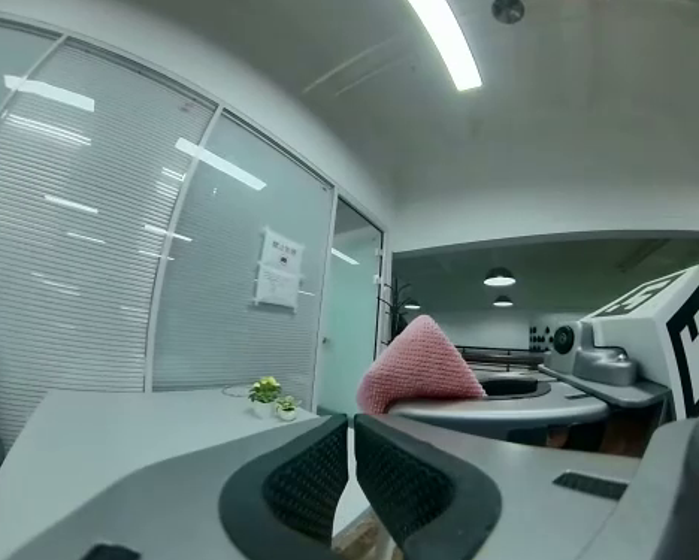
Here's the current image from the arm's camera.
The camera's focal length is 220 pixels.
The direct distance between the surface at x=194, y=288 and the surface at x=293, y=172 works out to 1.0 meters.
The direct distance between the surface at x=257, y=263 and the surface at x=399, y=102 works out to 2.3 meters.
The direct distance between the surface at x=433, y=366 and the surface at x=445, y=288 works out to 4.1 meters.
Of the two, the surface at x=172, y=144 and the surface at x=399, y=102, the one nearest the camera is the surface at x=172, y=144.
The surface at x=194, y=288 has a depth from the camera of 1.0 meters.
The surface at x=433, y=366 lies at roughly 0.1 meters from the camera.
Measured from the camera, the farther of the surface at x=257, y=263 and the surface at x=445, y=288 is the surface at x=445, y=288.
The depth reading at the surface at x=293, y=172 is 1.5 meters.
